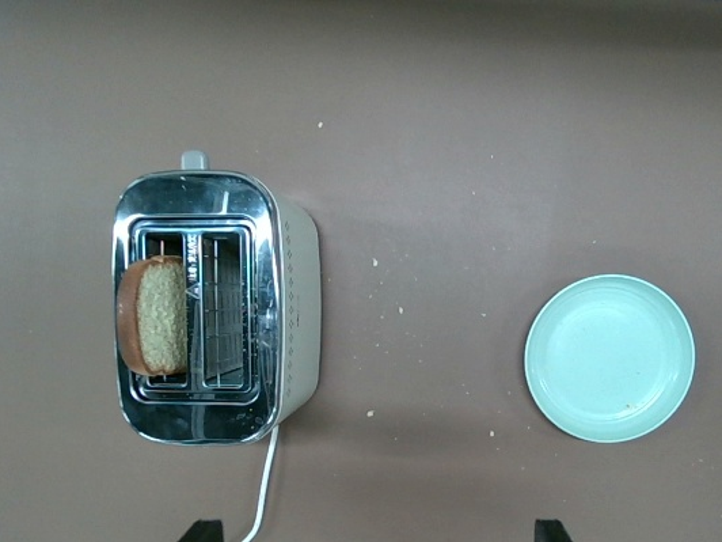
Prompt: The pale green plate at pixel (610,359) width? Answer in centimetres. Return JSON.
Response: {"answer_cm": 20.0}

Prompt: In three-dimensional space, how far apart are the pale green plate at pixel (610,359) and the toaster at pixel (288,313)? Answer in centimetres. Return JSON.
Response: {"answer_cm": 38.3}

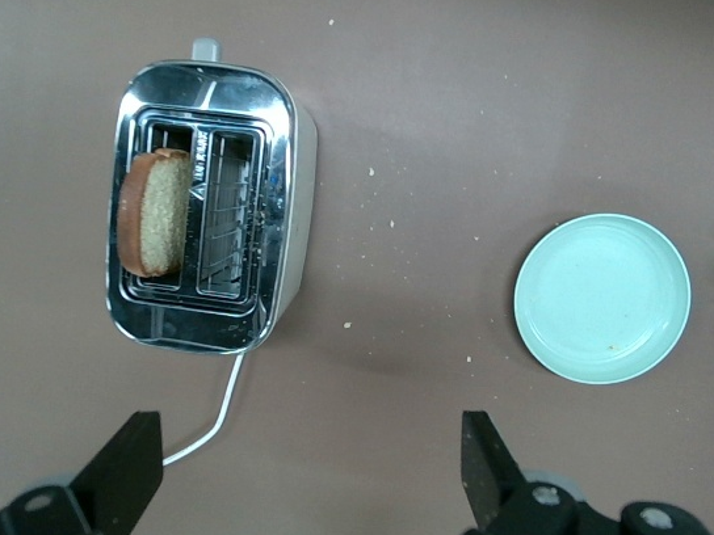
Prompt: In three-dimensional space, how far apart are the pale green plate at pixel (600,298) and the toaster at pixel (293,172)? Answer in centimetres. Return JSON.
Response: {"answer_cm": 40.2}

